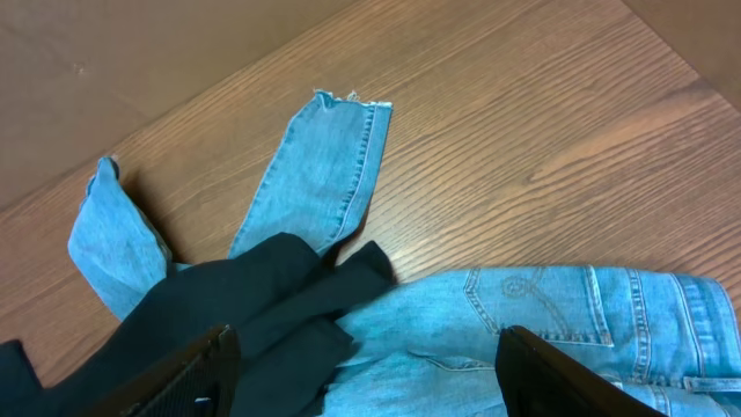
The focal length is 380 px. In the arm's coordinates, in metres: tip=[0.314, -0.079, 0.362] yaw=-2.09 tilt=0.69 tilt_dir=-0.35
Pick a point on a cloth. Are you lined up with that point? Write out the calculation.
Cloth: at (315, 191)
Going straight down, the gripper lands at: (409, 313)
Gap right in the image ~ -0.124 m
Gap up in the image ~ 0.157 m
Image right, in the arm's axes = (cos(yaw), sin(yaw)) = (cos(-2.09), sin(-2.09)) = (-0.496, -0.868)
Image up, in the arm's axes = (-sin(yaw), cos(yaw)) = (0.868, -0.496)
Move = gap right * image right + gap up * image up = -0.124 * (-0.496, -0.868) + 0.157 * (0.868, -0.496) = (0.198, 0.030) m
New position = tip + move = (0.314, -0.079) + (0.198, 0.030) = (0.512, -0.049) m
Distance to move = sqrt(0.198**2 + 0.030**2) = 0.200 m
Lined up (within 0.02 m)? 0.200 >= 0.02, so no
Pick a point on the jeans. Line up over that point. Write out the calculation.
Jeans: at (642, 323)
Going straight down, the gripper lands at: (409, 313)
Gap right in the image ~ 0.241 m
Gap up in the image ~ -0.008 m
Image right, in the arm's axes = (cos(yaw), sin(yaw)) = (cos(-2.09), sin(-2.09)) = (-0.496, -0.868)
Image up, in the arm's axes = (-sin(yaw), cos(yaw)) = (0.868, -0.496)
Move = gap right * image right + gap up * image up = 0.241 * (-0.496, -0.868) + (-0.008) * (0.868, -0.496) = (-0.126, -0.205) m
New position = tip + move = (0.314, -0.079) + (-0.126, -0.205) = (0.188, -0.284) m
Distance to move = sqrt((-0.126)**2 + (-0.205)**2) = 0.241 m
Lined up already (within 0.02 m)? 0.241 >= 0.02, so no
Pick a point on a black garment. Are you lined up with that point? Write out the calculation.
Black garment: at (269, 293)
Going straight down, the gripper lands at: (409, 313)
Gap right in the image ~ -0.151 m
Gap up in the image ~ 0.021 m
Image right, in the arm's axes = (cos(yaw), sin(yaw)) = (cos(-2.09), sin(-2.09)) = (-0.496, -0.868)
Image up, in the arm's axes = (-sin(yaw), cos(yaw)) = (0.868, -0.496)
Move = gap right * image right + gap up * image up = -0.151 * (-0.496, -0.868) + 0.021 * (0.868, -0.496) = (0.093, 0.121) m
New position = tip + move = (0.314, -0.079) + (0.093, 0.121) = (0.407, 0.042) m
Distance to move = sqrt(0.093**2 + 0.121**2) = 0.153 m
Lined up (within 0.02 m)? 0.153 >= 0.02, so no
